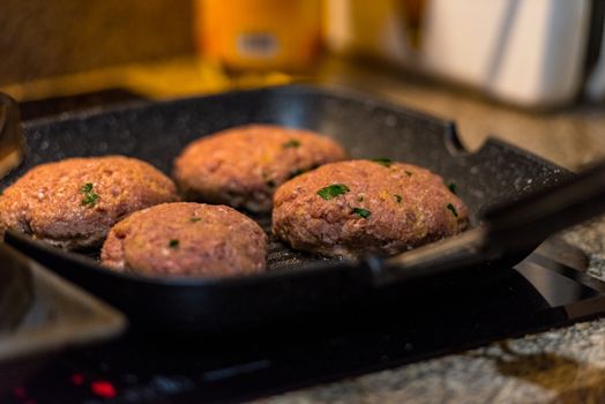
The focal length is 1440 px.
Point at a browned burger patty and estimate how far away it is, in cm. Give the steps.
Pixel: (365, 209)
Edge pixels: (273, 211), (464, 207)
Apparent span = √((464 - 273)² + (211 - 207)²) = 191 px
Actual span ≈ 9.5 cm
Distance from the camera = focal length · actual span / apparent span = 1440 · 9.5 / 191 = 71.6 cm
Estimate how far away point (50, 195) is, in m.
0.73
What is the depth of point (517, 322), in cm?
65.5
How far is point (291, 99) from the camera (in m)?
0.89
